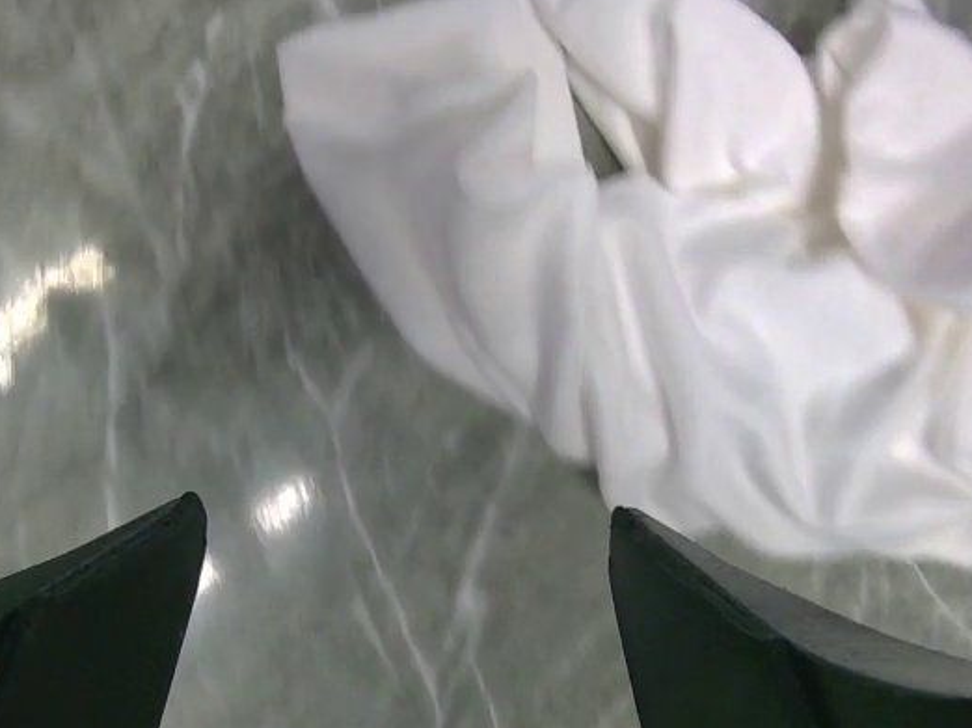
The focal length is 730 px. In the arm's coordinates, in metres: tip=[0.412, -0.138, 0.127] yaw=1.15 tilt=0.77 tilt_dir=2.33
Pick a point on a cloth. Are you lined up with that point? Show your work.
Cloth: at (768, 323)
Going straight down, the gripper lands at: (311, 431)
Error right in the picture ≈ 0.139 m
Error up in the picture ≈ 0.038 m
Picture right, in the arm's axes = (cos(yaw), sin(yaw)) = (cos(1.15), sin(1.15)) = (0.408, 0.913)
Picture up, in the arm's axes = (-sin(yaw), cos(yaw)) = (-0.913, 0.408)
Move = error right * picture right + error up * picture up = 0.139 * (0.408, 0.913) + 0.038 * (-0.913, 0.408) = (0.022, 0.142) m
New position = tip + move = (0.412, -0.138) + (0.022, 0.142) = (0.434, 0.004) m
Length of the move = sqrt(0.022^2 + 0.142^2) = 0.144 m
Lined up (within 0.02 m)? 0.144 >= 0.02, so no
